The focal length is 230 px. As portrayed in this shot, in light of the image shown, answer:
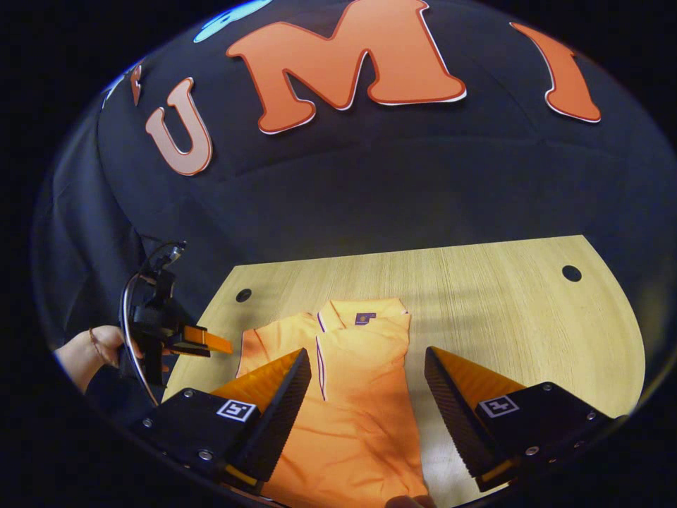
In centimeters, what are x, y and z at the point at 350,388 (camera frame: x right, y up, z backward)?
(1.3, -24.6, -30.7)

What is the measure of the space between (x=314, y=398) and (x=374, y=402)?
9.9 cm

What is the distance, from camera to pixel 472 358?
27.9cm

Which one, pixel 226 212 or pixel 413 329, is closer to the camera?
pixel 413 329

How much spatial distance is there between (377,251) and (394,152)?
0.30m

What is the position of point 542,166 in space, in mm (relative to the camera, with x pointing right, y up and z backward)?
(381, 197, -267)

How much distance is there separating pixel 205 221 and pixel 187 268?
0.20m

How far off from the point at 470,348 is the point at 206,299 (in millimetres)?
823

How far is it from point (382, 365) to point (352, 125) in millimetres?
459

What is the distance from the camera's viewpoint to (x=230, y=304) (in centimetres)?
58.6

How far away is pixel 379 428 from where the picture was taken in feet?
0.75

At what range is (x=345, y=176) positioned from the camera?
1.366ft

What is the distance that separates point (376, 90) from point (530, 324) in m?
0.52

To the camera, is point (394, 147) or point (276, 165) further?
point (276, 165)

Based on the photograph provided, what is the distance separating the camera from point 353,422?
24.2cm

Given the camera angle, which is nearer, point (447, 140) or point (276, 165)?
point (447, 140)

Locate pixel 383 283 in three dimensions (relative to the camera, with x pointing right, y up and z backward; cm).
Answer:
(10.1, -7.4, -49.2)

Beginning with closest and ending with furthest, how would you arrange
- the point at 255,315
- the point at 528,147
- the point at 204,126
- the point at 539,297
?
1. the point at 528,147
2. the point at 539,297
3. the point at 204,126
4. the point at 255,315

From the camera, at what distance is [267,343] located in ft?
1.42

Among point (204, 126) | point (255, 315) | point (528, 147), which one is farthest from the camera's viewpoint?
point (255, 315)

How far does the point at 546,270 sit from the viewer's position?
0.34 meters

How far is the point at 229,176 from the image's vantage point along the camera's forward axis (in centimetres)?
46.4

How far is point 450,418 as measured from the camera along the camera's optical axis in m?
0.07
